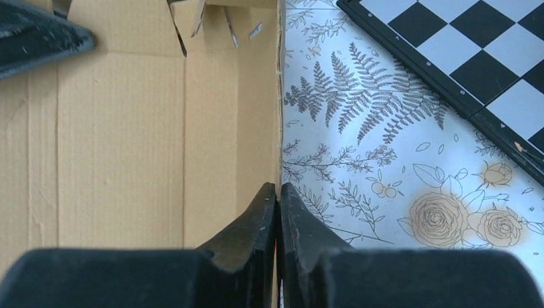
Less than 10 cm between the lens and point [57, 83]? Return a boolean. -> false
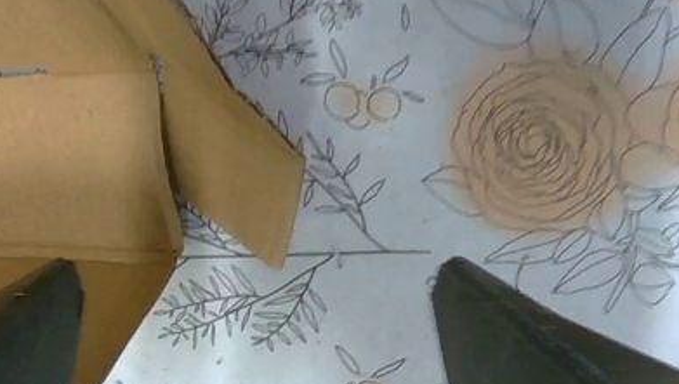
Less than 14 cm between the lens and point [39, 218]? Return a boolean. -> false
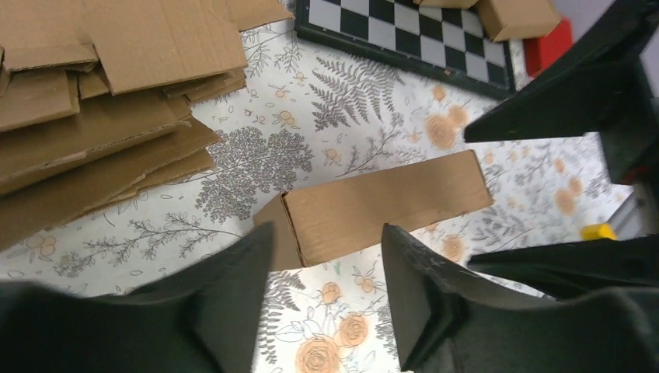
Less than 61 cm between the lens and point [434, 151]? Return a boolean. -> true
